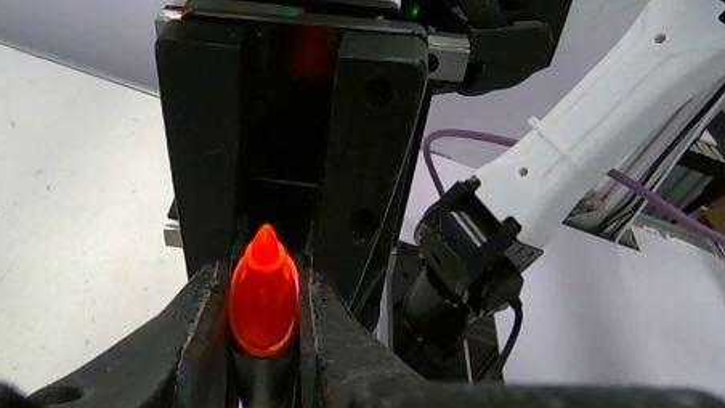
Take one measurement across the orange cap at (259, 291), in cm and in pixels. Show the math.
Actual size ≈ 1.3 cm
Edges: (230, 291), (297, 291)
Size in the image = 297 - 230 = 67 px
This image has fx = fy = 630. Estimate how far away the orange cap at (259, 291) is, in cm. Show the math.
Depth = focal length × actual size / size in the image = 630 × 1.3 / 67 = 12.2 cm
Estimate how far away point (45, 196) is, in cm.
54.4
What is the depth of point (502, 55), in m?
0.255
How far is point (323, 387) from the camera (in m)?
0.080
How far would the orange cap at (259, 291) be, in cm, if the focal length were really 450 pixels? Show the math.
Depth = focal length × actual size / size in the image = 450 × 1.3 / 67 = 8.7 cm
